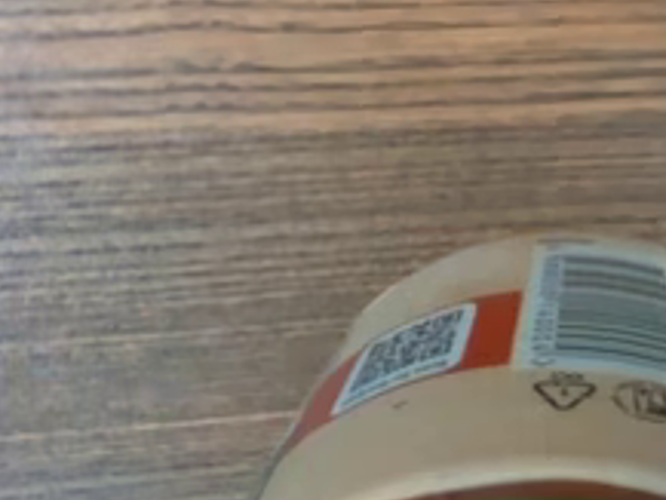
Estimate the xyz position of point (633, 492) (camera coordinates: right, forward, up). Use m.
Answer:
(0.021, 0.066, -0.017)

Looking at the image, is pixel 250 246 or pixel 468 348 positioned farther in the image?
pixel 250 246

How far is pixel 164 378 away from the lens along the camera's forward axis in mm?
172

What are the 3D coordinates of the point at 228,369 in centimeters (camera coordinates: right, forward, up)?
(-1.6, 17.1, -2.0)

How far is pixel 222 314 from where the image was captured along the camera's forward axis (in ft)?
0.56

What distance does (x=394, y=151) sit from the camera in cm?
16.4

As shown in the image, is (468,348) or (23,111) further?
(23,111)

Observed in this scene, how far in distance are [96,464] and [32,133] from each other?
0.177 ft

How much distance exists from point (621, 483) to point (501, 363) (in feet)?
0.06

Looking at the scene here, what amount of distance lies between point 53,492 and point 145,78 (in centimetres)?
6.9

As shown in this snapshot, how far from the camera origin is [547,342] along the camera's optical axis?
85 mm

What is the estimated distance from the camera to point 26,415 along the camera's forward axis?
6.84 inches

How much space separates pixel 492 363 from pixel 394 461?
13 millimetres

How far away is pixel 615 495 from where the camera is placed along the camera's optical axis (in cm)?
6.6

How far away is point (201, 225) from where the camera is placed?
0.17 m

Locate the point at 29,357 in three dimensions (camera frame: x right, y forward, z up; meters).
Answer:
(-0.047, 0.172, -0.017)

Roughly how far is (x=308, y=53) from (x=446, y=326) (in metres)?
0.08

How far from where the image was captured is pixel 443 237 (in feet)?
0.54

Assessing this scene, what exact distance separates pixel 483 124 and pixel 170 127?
0.161 feet

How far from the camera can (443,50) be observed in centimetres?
16.1
